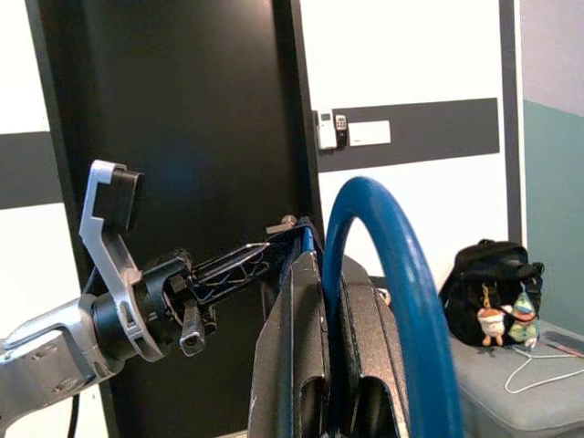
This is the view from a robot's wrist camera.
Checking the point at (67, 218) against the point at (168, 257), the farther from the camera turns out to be the point at (67, 218).
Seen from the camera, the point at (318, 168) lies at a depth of 50 inches.
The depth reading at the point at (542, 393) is 36 inches.
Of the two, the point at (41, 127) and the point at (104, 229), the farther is the point at (41, 127).
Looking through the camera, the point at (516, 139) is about 53 inches away.
